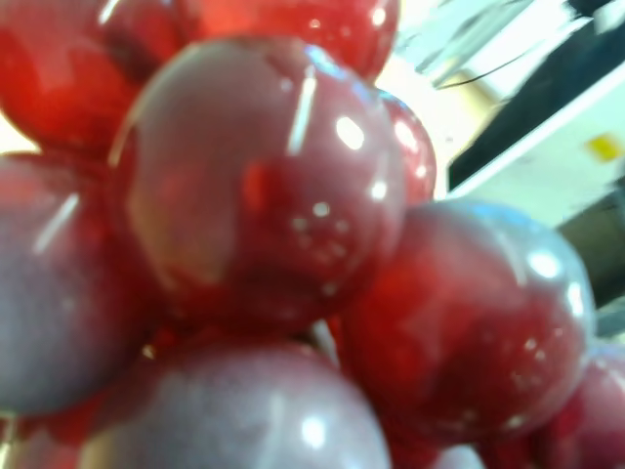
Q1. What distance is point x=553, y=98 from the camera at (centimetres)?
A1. About 88.1 cm

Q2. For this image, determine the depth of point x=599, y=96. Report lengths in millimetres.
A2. About 792 mm

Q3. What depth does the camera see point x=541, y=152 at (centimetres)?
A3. About 86.0 cm

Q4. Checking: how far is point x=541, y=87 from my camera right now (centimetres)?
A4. About 90.9 cm

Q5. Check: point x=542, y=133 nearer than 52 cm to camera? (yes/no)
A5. No

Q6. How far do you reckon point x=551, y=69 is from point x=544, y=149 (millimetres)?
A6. About 134 mm

